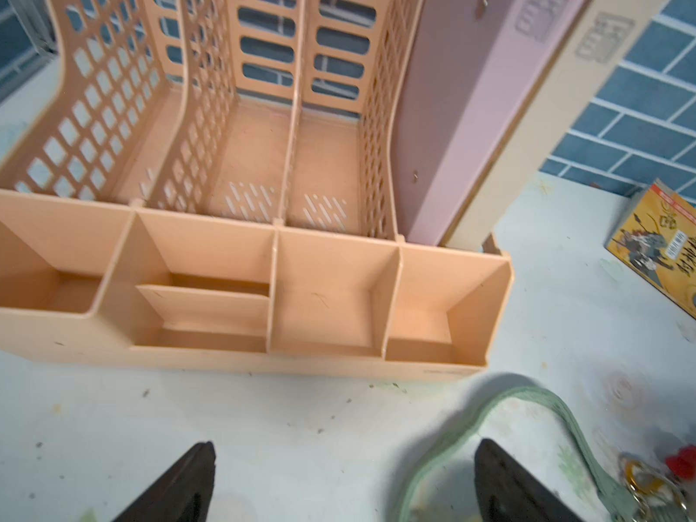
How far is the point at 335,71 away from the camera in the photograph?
14.26 inches

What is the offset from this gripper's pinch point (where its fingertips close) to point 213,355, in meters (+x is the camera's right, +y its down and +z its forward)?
(-0.085, 0.001, 0.093)

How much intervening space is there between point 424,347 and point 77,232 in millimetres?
260

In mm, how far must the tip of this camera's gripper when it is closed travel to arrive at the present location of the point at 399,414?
152

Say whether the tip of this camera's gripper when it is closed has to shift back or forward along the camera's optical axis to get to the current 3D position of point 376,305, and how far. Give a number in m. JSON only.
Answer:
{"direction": "forward", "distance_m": 0.130}

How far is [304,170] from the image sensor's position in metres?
0.34

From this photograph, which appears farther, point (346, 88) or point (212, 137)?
point (346, 88)

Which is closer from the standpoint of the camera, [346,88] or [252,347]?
[252,347]

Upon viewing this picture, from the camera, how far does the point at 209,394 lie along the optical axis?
0.666 ft

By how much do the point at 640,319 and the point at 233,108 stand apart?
1.751 ft

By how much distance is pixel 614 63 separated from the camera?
0.12 meters

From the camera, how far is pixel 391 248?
0.19m

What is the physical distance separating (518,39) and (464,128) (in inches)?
1.42

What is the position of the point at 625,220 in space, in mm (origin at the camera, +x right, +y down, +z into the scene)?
(382, -51, 412)

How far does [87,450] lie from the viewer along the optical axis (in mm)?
173

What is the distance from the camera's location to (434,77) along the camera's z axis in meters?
0.18

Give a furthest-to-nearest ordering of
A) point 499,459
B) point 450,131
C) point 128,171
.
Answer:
1. point 128,171
2. point 450,131
3. point 499,459

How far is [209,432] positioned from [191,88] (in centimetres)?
24.5

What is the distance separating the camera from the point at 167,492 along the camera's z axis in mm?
66

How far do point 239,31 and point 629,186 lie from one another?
1.964 feet

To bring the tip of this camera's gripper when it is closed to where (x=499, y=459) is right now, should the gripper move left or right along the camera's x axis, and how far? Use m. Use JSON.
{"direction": "right", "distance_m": 0.042}

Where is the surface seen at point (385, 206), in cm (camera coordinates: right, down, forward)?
(2.9, -3.9, 23.1)

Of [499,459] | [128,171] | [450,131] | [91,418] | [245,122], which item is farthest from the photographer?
[245,122]

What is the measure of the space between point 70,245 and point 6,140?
20.4 centimetres

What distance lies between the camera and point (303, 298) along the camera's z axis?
8.78 inches

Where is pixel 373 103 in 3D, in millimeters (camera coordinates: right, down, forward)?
(27, -161, 333)

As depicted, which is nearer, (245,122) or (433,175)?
(433,175)
